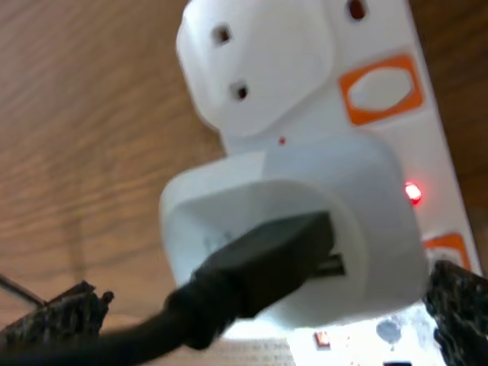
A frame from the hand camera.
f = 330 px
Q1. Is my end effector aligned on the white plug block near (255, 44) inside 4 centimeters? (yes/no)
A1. no

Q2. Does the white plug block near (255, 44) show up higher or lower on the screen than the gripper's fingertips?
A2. In the picture, the white plug block near (255, 44) appears higher than the gripper's fingertips.

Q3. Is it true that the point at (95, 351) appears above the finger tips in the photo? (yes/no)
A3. No.

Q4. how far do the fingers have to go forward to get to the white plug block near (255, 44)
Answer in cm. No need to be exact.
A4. About 4 centimeters, forward only.

